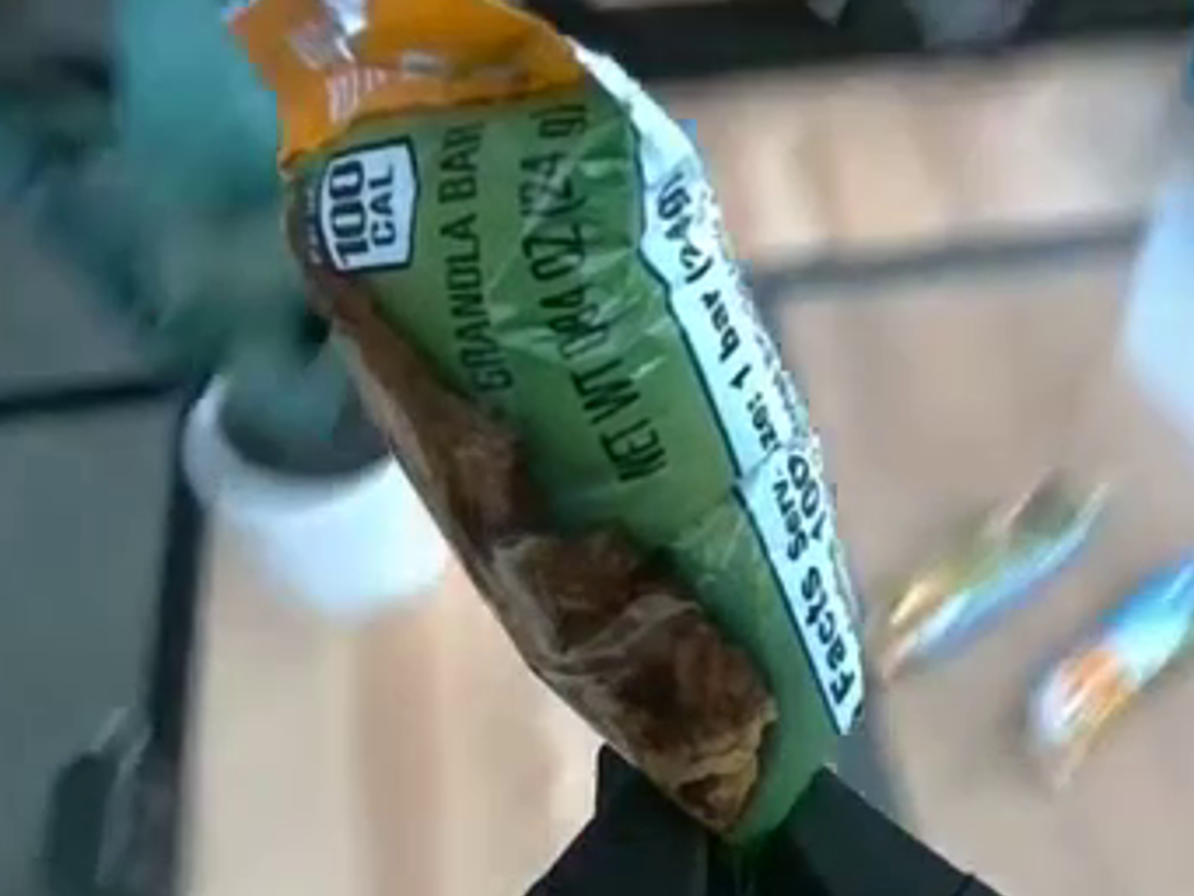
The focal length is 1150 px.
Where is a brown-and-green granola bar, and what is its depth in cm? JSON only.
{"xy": [572, 400], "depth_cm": 7.8}
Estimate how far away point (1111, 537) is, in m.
0.478
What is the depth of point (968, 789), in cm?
42.3
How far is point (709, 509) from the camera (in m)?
0.082
